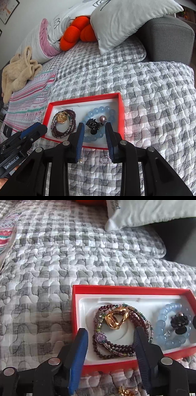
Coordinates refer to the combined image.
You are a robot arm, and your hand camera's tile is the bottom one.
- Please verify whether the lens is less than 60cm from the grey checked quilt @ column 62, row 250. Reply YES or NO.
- YES.
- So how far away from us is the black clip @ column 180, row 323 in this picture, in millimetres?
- 172mm.
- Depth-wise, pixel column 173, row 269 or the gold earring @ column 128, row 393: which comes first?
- The gold earring @ column 128, row 393.
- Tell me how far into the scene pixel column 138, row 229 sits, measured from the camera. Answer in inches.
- 17.7in.
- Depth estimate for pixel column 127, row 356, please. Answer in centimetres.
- 14.8cm.
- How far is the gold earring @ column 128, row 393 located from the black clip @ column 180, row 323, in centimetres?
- 10.9cm.
